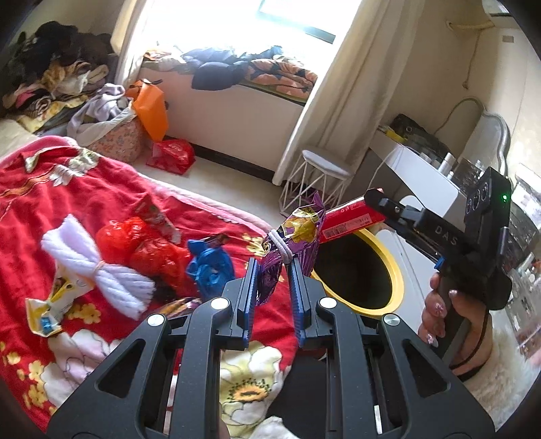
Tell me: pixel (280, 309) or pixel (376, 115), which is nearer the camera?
pixel (280, 309)
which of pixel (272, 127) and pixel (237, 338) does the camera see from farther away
pixel (272, 127)
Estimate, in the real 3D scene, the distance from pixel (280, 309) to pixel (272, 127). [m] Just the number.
1.339
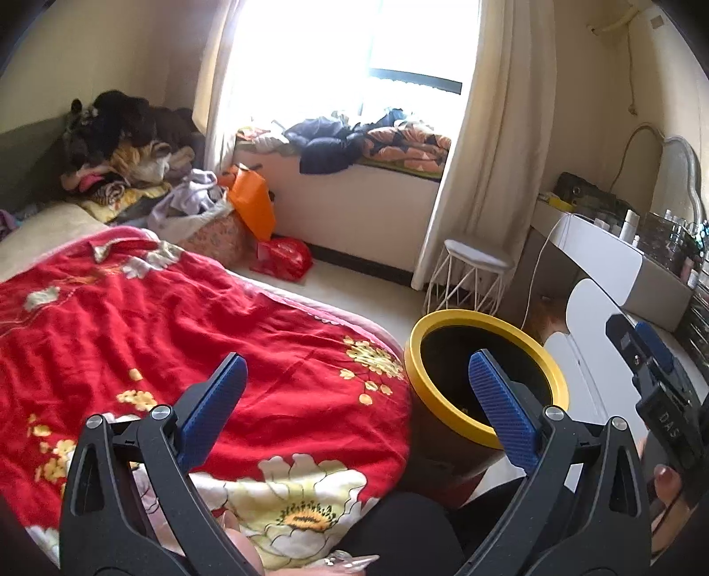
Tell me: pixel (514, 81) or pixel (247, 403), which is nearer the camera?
pixel (247, 403)
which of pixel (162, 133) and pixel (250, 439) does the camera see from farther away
pixel (162, 133)
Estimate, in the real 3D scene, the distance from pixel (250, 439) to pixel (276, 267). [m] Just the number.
1.355
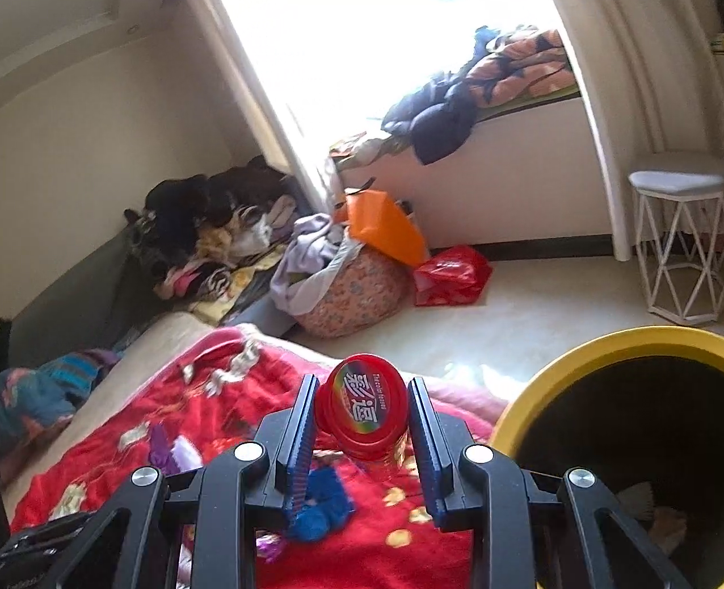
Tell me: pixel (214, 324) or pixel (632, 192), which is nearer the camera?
pixel (632, 192)
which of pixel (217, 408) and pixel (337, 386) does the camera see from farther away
pixel (217, 408)
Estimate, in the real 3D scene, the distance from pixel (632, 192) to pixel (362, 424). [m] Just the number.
1.126
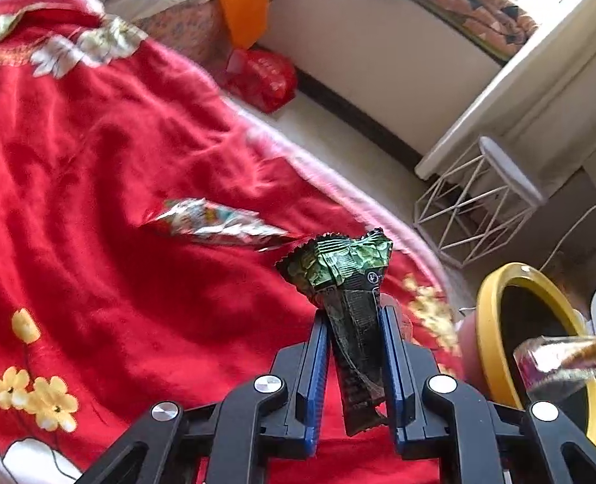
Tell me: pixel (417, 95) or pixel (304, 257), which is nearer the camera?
pixel (304, 257)
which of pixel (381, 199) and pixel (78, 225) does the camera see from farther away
pixel (381, 199)
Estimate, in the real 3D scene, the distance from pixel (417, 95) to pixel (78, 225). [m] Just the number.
1.383
